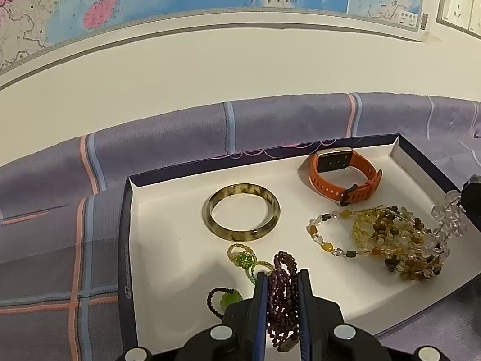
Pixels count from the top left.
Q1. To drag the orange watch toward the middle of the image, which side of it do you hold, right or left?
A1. left

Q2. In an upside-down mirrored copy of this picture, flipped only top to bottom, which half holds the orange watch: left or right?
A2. right

